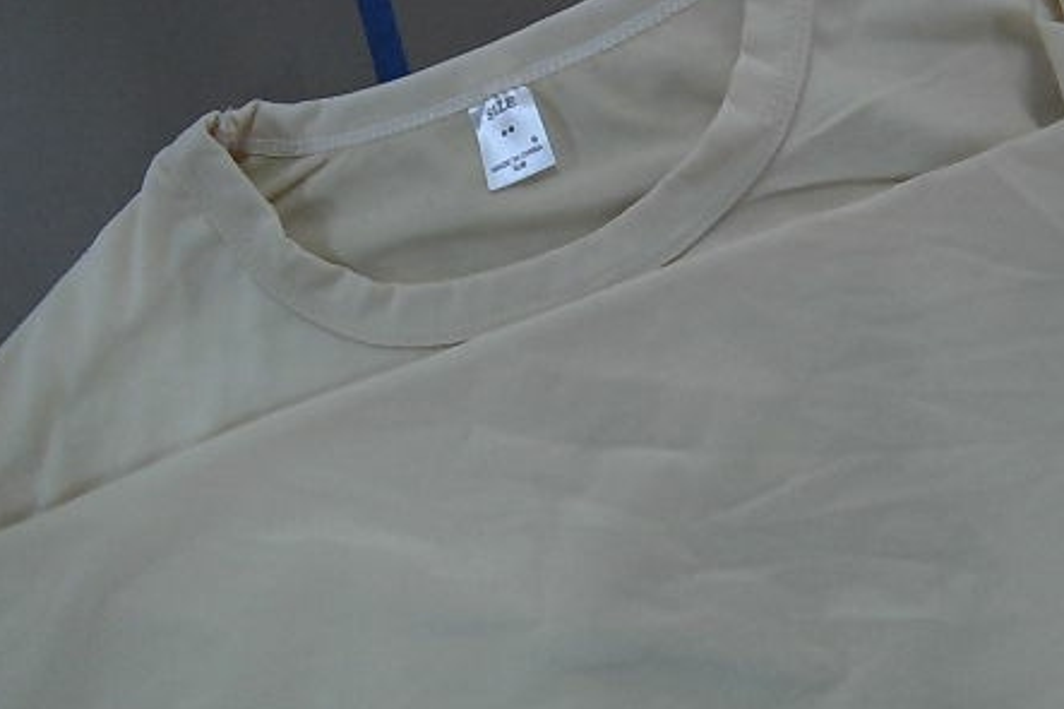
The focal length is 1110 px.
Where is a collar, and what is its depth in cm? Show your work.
Location: (553, 292)
Endpoints: (251, 272), (811, 18)
Size in the image = √((811 - 251)² + (272 - 18)²) = 615 px
Physical size ≈ 17.4 cm
Distance from the camera = focal length · physical size / size in the image = 1110 · 17.4 / 615 = 31.4 cm
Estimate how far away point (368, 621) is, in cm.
29.9
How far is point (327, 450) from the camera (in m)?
0.311
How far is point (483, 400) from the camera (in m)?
0.299
